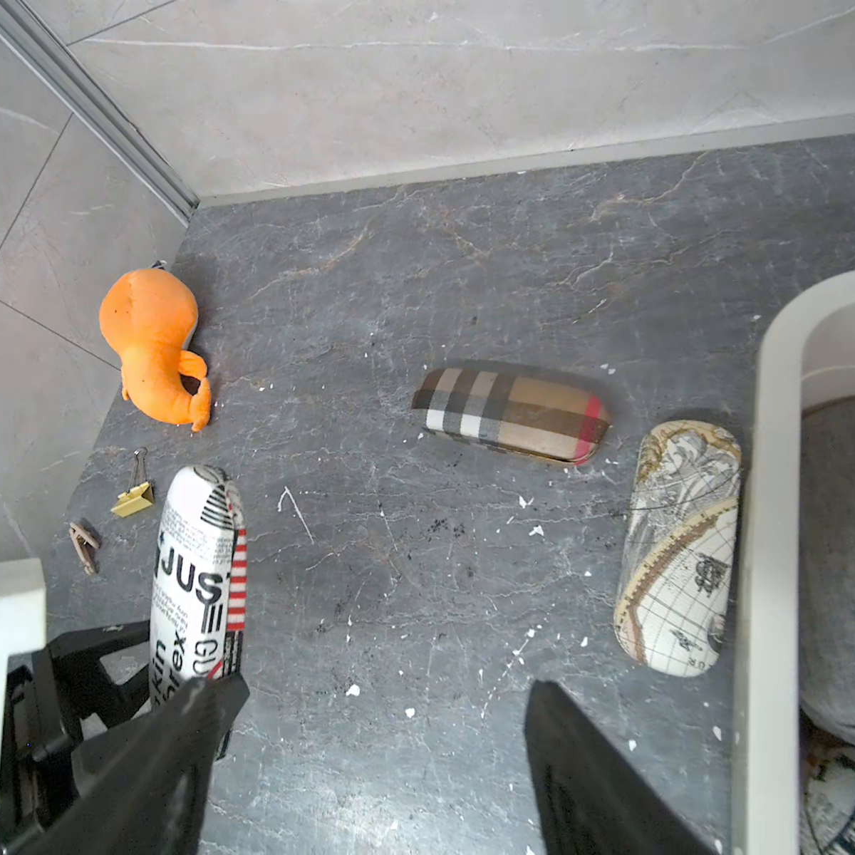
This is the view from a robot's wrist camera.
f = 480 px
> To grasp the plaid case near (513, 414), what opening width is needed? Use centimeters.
6.2 centimeters.
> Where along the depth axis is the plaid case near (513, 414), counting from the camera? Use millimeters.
386 millimeters.
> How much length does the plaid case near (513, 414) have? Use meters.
0.157 meters.
